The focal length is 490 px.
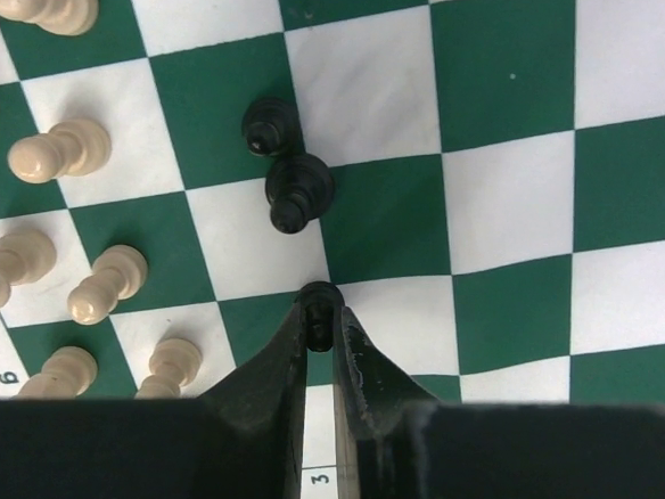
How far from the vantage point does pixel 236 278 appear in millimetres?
154

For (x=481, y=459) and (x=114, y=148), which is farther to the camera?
(x=114, y=148)

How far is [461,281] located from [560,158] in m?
0.045

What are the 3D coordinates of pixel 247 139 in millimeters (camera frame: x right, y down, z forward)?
(-20, -26, 116)

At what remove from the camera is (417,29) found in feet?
0.410

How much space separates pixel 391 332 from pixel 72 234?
0.342 feet

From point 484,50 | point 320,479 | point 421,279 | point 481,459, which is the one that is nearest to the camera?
point 481,459

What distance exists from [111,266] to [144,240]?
0.012 meters

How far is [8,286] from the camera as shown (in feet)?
0.429

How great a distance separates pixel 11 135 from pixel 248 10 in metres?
0.077

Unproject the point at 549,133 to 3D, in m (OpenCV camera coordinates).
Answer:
(0.059, -0.031, 0.135)

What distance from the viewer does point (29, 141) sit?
0.374 ft

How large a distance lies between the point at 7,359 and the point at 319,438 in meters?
0.113

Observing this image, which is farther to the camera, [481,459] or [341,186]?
[341,186]

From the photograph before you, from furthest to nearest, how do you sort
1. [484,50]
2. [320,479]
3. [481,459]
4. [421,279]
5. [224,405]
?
[320,479] > [421,279] > [484,50] > [224,405] > [481,459]

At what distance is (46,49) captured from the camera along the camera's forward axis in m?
0.129

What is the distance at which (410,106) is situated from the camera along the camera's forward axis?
0.434ft

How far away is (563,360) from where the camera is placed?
6.41 inches

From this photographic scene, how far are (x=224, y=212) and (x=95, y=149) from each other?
39 millimetres

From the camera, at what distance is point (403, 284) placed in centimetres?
15.2

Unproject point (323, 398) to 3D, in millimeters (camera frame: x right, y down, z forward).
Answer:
(-3, 52, 171)

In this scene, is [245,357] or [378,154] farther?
[245,357]

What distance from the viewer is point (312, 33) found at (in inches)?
4.98
